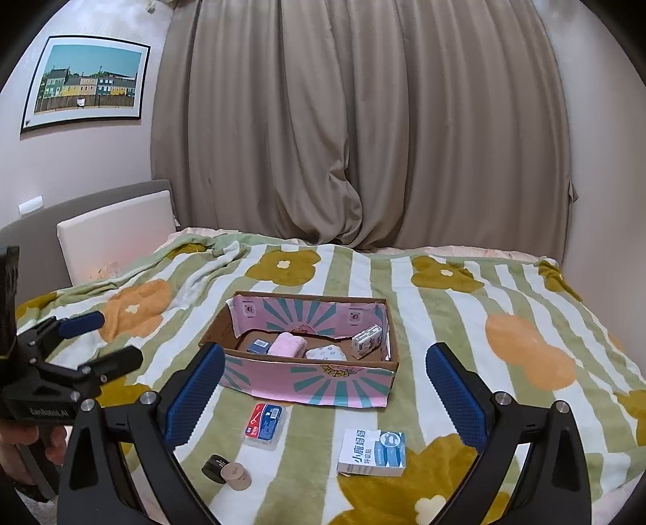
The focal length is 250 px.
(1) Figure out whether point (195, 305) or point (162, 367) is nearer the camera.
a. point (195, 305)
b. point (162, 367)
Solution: b
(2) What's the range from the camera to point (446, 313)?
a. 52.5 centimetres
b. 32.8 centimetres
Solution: a
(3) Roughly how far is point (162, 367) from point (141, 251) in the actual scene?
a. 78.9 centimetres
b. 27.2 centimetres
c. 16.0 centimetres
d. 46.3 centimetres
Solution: a
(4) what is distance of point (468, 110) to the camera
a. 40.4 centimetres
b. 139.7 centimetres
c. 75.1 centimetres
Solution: c
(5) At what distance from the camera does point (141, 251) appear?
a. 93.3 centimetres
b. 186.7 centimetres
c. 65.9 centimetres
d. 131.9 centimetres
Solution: a
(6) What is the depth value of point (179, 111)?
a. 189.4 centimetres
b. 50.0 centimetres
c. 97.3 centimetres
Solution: c
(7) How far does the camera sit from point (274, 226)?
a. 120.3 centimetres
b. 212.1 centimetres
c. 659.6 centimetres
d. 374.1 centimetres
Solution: a
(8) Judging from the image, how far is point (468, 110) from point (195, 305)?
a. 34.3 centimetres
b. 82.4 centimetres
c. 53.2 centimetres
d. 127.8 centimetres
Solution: d
